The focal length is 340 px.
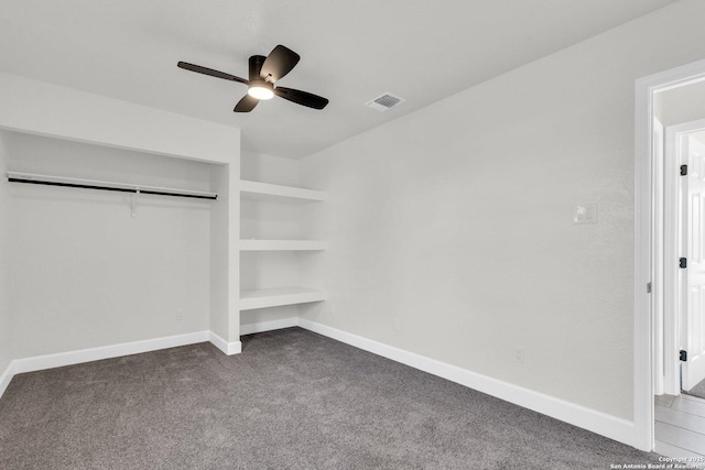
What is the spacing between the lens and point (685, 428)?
2.29 metres

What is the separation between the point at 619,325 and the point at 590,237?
563 mm

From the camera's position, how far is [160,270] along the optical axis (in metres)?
3.97

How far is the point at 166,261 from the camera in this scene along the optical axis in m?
4.01

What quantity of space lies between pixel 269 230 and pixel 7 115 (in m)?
2.83

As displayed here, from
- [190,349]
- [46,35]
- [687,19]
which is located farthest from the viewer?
[190,349]

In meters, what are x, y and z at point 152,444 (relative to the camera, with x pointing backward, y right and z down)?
(-2.08, -1.21, 1.26)

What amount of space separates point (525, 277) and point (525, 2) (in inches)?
69.7

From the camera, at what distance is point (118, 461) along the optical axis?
1.92 meters

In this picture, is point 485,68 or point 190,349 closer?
point 485,68

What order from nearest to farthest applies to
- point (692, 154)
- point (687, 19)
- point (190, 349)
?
point (687, 19), point (692, 154), point (190, 349)

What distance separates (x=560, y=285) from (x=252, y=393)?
2.47 m

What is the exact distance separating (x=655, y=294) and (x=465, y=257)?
125 cm

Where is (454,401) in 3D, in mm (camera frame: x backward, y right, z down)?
(-2646, 782, 1277)

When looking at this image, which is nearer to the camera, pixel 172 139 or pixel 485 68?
pixel 485 68

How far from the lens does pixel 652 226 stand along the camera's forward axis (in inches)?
79.0

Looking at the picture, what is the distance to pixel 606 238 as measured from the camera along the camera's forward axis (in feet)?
7.16

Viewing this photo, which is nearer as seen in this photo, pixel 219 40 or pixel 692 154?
pixel 219 40

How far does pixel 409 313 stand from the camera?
11.3 ft

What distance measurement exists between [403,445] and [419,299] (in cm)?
146

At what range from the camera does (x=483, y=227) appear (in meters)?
2.85

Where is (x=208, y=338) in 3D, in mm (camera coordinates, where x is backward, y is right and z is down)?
(-4262, -1777, 1280)

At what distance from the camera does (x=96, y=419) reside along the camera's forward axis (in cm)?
236
